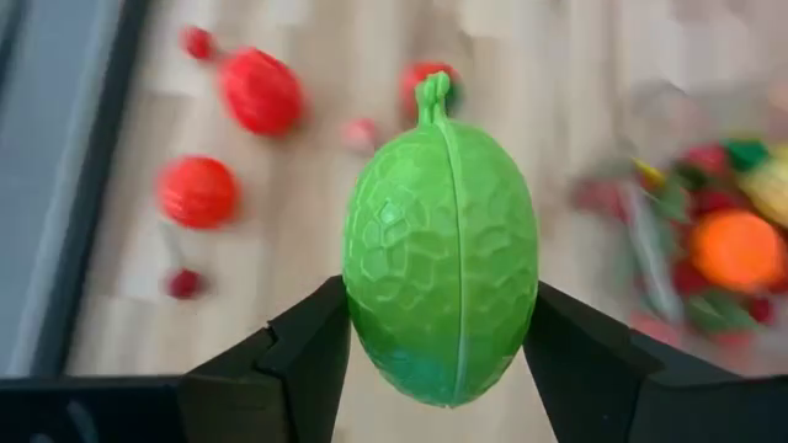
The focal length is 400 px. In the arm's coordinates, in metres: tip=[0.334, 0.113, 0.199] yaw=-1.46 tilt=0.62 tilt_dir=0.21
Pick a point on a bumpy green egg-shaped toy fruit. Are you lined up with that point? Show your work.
Bumpy green egg-shaped toy fruit: at (440, 246)
Where the gripper would land if lowered vertically: (434, 295)
Offset right in the picture ≈ 0.001 m
Offset up in the picture ≈ 0.006 m
Picture right, in the arm's axes = (cos(yaw), sin(yaw)) = (cos(-1.46), sin(-1.46)) = (0.111, -0.994)
Picture up, in the arm's axes = (-sin(yaw), cos(yaw)) = (0.994, 0.111)
Move = offset right * picture right + offset up * picture up = 0.001 * (0.111, -0.994) + 0.006 * (0.994, 0.111) = (0.006, 0.000) m
Goal = tip + move = (0.334, 0.113) + (0.006, 0.000) = (0.340, 0.113) m
Distance to move = sqrt(0.006^2 + 0.000^2) = 0.006 m
Lined up (within 0.02 m)? 0.006 < 0.02, so yes
